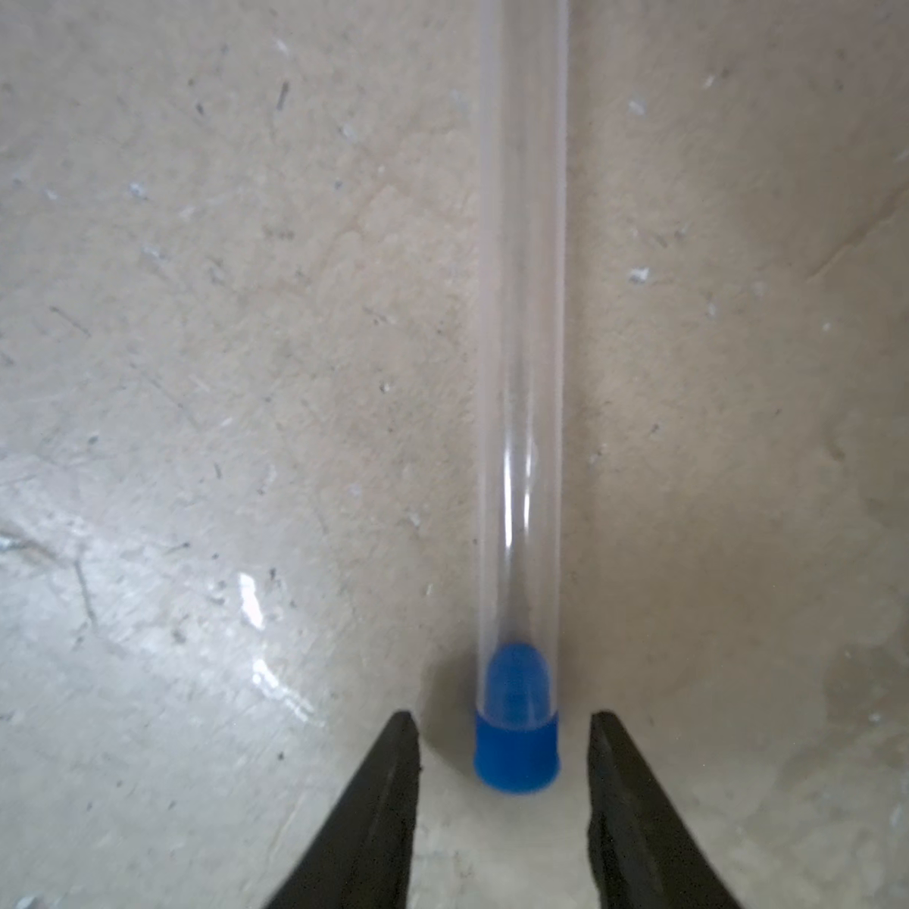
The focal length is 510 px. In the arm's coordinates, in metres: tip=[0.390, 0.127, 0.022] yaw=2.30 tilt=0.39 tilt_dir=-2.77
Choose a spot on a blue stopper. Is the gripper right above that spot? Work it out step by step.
Blue stopper: at (516, 748)
Spot straight below the gripper: (505, 743)
Offset right in the picture ≈ 0.001 m
Offset up in the picture ≈ 0.001 m
Picture right, in the arm's axes = (cos(yaw), sin(yaw)) = (cos(2.30), sin(2.30)) = (-0.666, 0.746)
Picture up, in the arm's axes = (-sin(yaw), cos(yaw)) = (-0.746, -0.666)
Move = offset right × picture right + offset up × picture up = 0.001 × (-0.666, 0.746) + 0.001 × (-0.746, -0.666) = (-0.001, 0.000) m
Goal = tip + move = (0.390, 0.127) + (-0.001, 0.000) = (0.389, 0.127) m
Distance to move = √((-0.001)² + 0.000²) = 0.001 m
Lined up (within 0.02 m)? 0.001 < 0.02, so yes
